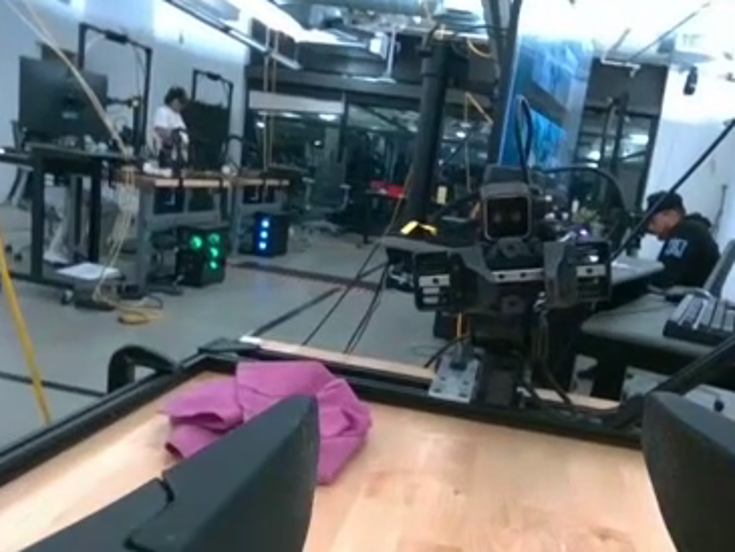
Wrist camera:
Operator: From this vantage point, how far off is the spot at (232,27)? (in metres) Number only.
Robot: 5.37
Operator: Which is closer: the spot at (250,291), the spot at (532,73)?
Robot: spot at (532,73)
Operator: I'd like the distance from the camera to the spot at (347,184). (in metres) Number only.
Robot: 5.43
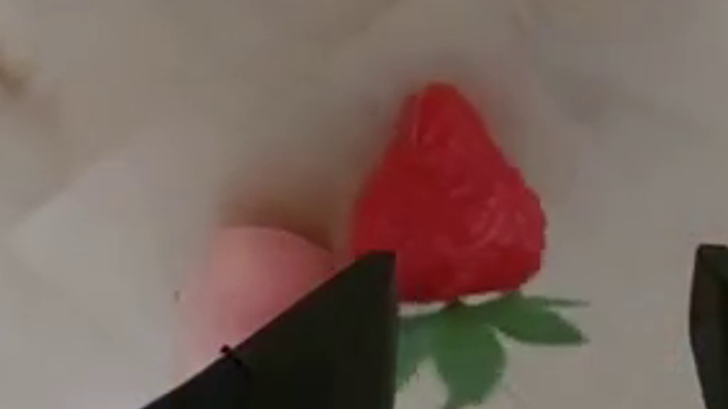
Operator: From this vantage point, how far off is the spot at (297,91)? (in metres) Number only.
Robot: 0.14
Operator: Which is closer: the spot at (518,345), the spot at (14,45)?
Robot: spot at (14,45)
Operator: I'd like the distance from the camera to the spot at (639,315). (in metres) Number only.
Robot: 0.17
